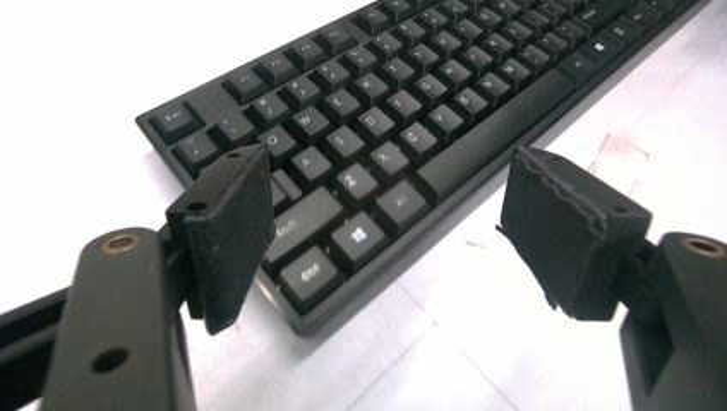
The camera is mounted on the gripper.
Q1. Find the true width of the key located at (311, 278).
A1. 1.9 cm

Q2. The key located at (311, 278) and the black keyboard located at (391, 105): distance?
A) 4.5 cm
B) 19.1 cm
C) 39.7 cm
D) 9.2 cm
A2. D

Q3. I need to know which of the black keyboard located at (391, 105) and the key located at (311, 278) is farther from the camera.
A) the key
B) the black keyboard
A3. B

